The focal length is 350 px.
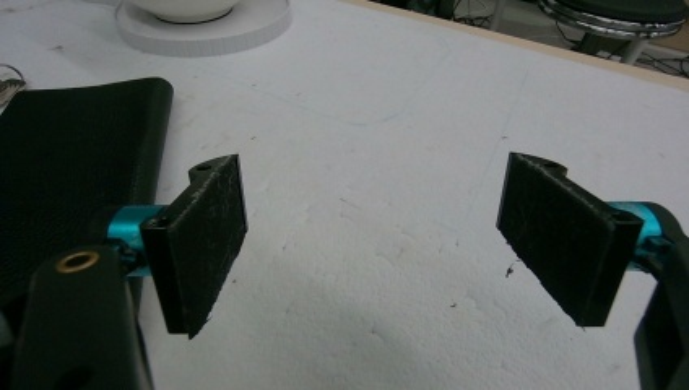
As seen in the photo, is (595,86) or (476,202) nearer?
(476,202)

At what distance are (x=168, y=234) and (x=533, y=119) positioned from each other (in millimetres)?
266

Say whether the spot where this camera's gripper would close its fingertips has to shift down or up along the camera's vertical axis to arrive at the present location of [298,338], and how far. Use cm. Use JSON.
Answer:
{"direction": "down", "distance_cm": 5.1}

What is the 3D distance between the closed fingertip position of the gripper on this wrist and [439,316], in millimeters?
69

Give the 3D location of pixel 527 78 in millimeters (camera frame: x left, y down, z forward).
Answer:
(-157, -100, 299)

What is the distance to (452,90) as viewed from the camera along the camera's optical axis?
283mm

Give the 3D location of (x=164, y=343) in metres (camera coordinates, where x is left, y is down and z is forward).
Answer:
(0.072, 0.060, 0.141)

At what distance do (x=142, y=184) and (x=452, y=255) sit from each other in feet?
0.533

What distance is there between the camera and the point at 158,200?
193mm

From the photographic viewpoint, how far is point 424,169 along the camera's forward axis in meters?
0.218

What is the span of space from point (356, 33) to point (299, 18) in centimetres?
6.8

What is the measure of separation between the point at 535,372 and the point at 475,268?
49 millimetres

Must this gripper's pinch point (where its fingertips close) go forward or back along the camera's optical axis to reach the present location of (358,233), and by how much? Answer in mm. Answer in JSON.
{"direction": "forward", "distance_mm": 71}

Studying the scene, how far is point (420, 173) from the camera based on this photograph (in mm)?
216

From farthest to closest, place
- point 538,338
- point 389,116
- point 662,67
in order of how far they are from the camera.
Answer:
point 662,67, point 389,116, point 538,338

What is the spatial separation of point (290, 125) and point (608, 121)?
235mm

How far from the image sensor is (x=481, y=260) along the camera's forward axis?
0.174 metres

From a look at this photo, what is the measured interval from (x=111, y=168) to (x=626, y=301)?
0.261m

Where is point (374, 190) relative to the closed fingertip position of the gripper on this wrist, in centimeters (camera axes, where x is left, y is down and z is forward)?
(-0.9, -1.1, 9.1)

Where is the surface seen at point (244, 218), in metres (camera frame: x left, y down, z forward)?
(0.034, 0.008, 0.121)

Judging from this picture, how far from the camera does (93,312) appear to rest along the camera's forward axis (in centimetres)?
5.4

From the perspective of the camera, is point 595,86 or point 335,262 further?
point 595,86

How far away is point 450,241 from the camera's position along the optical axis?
0.182m

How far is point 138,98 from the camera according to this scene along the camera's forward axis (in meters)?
0.225

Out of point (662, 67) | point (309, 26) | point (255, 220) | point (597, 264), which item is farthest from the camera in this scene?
point (662, 67)

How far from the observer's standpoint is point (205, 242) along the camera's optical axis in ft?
0.283

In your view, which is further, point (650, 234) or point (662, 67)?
point (662, 67)
